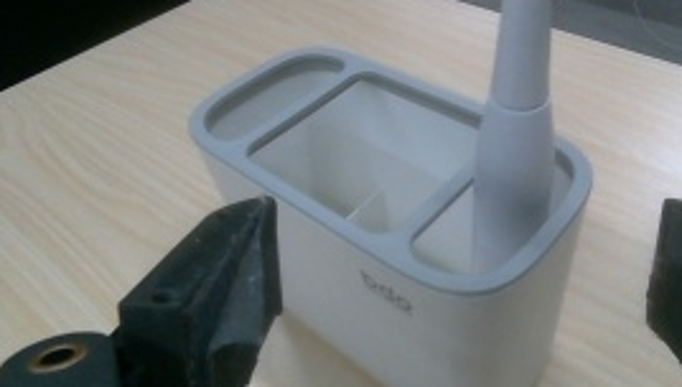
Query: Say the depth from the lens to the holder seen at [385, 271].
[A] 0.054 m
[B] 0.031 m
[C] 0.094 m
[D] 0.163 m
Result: [D] 0.163 m
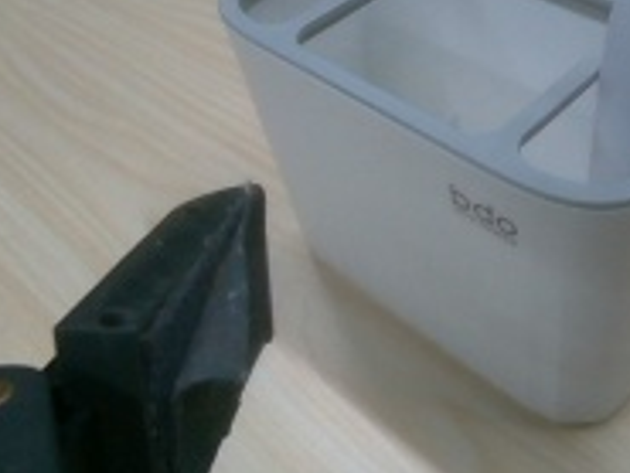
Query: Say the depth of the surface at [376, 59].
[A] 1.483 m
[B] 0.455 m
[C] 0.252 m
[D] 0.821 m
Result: [C] 0.252 m
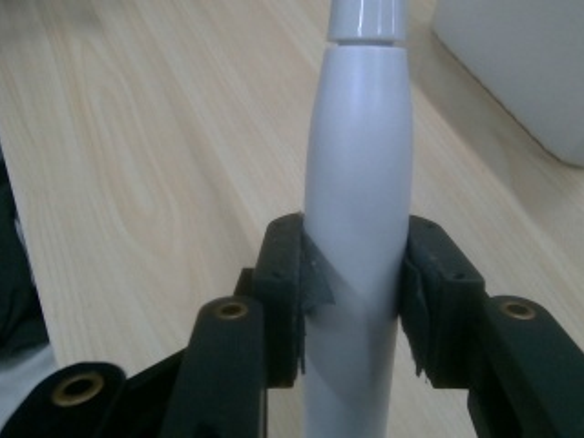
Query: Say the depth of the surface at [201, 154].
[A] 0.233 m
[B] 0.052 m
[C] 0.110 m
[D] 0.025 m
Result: [A] 0.233 m
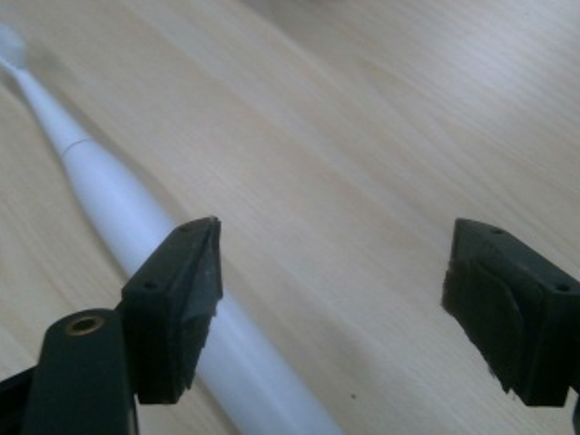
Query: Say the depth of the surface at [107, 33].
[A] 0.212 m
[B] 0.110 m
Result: [A] 0.212 m
